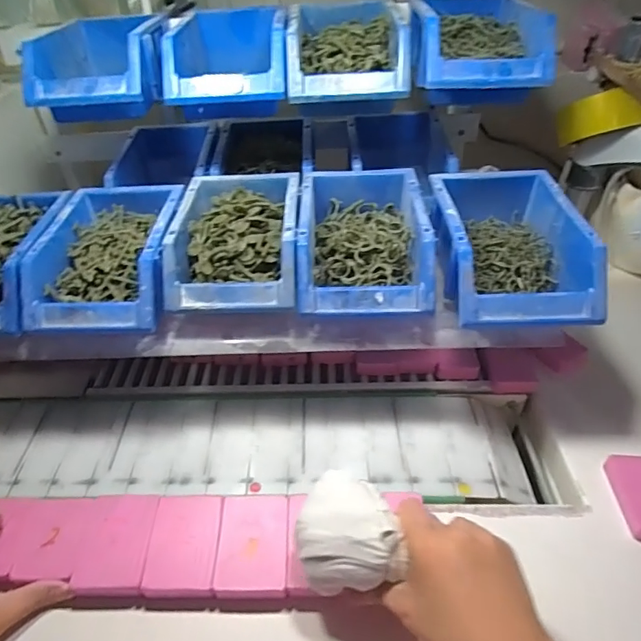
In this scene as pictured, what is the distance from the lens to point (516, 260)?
0.473 meters

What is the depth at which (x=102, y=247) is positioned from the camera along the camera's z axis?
45.9 cm

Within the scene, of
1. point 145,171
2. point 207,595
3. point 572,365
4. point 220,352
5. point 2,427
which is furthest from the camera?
point 145,171

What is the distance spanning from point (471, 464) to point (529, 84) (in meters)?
0.371

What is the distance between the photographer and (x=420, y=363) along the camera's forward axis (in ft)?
1.780

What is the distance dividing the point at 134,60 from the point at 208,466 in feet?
1.338

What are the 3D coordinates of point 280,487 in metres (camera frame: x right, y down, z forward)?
(-0.038, 0.155, 0.444)

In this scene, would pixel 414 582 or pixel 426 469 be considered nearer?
pixel 414 582

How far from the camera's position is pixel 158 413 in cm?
51.0

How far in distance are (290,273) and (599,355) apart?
391 mm

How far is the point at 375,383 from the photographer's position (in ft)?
1.792

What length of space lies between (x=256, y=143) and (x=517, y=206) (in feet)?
1.121

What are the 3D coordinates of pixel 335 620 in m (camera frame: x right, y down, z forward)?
(0.011, 0.226, 0.366)

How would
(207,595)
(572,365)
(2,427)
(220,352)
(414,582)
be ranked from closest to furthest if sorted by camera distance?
(414,582) → (207,595) → (220,352) → (2,427) → (572,365)

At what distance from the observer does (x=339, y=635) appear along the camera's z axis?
14.28 inches

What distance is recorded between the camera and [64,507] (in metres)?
0.414

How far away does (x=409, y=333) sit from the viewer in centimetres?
45.2

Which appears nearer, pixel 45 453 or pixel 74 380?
pixel 45 453

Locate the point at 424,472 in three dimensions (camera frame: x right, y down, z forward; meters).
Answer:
(0.096, 0.141, 0.453)

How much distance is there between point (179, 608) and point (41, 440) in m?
0.234

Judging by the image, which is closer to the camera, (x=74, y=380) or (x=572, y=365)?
(x=572, y=365)

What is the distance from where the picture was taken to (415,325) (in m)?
0.456

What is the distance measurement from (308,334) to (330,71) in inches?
11.01
